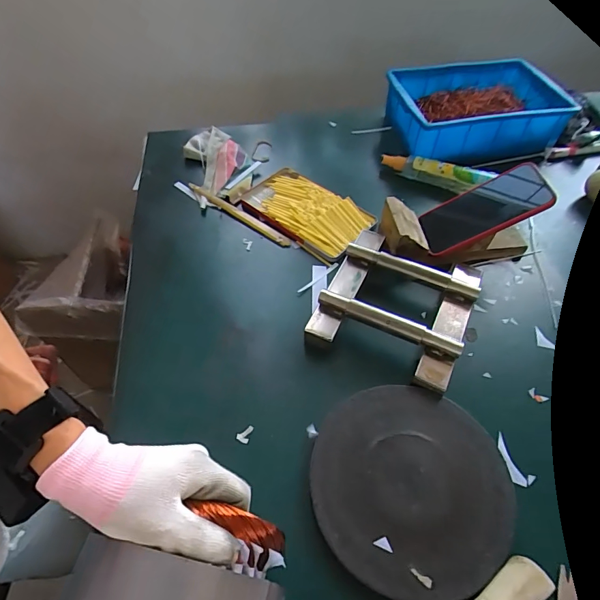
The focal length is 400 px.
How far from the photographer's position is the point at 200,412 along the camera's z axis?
1.484 ft

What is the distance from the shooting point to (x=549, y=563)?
1.193 feet

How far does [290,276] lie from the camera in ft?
1.889

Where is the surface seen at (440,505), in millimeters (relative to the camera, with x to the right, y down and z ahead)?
(134, 197, 385)

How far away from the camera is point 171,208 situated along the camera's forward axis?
659mm

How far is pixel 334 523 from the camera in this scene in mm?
378

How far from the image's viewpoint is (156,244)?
23.69 inches

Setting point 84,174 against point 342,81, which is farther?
point 84,174

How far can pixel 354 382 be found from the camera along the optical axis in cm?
46.5

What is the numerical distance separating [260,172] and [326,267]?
0.250 meters

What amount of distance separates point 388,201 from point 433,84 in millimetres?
408

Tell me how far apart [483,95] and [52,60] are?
1.414 m

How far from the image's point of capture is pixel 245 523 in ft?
0.938

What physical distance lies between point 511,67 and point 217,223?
0.677 m

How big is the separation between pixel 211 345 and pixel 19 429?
0.260m

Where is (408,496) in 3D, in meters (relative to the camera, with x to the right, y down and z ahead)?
(0.105, 0.190, 0.390)

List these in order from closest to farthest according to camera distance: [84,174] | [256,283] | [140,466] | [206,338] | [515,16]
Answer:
[140,466]
[206,338]
[256,283]
[515,16]
[84,174]

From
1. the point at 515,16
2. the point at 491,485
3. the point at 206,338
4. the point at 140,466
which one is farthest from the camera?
the point at 515,16

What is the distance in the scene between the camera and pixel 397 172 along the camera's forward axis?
71.5cm

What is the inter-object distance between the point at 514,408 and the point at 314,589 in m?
0.283

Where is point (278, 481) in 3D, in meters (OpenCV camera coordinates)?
(-0.022, 0.185, 0.410)

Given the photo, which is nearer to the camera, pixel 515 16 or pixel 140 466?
pixel 140 466

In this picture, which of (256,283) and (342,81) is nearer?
(256,283)
